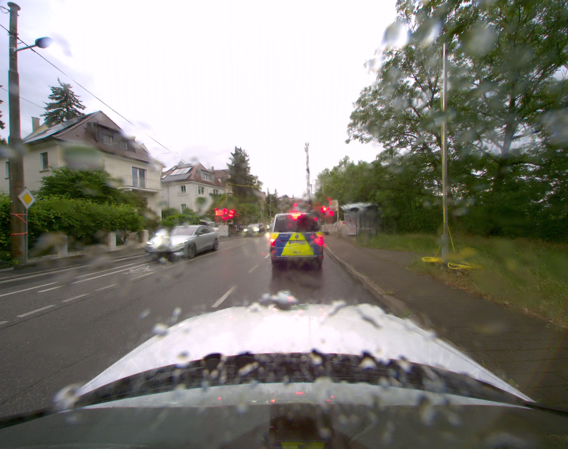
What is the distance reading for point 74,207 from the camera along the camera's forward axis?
32.8ft

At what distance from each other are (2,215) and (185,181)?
92.9 feet

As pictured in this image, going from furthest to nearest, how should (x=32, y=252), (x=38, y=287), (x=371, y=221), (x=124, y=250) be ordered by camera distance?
(x=371, y=221)
(x=124, y=250)
(x=32, y=252)
(x=38, y=287)

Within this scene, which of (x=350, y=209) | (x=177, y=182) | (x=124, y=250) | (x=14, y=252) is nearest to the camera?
(x=14, y=252)

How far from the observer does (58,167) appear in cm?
1637

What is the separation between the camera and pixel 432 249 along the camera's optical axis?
9906 mm

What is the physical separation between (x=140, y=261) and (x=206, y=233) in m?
3.04

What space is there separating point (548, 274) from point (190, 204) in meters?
37.0

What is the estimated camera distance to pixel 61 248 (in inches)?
366

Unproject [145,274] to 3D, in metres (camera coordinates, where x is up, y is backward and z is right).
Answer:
(-1.57, -6.65, -4.45)

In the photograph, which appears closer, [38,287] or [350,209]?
[38,287]

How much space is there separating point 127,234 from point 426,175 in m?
19.9

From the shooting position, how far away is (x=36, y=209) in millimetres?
8389

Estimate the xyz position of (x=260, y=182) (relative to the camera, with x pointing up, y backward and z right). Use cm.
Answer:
(1227, -6449, -842)

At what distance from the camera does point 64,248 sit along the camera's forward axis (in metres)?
9.39

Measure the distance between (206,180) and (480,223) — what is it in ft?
123

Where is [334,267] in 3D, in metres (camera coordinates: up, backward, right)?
(-1.50, -7.37, 1.60)

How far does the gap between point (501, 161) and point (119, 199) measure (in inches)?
966

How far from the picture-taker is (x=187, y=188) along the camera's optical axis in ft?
113

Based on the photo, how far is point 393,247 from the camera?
10.7 metres

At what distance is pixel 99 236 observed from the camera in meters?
11.6

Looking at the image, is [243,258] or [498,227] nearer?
[243,258]

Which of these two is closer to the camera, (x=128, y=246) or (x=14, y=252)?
(x=14, y=252)
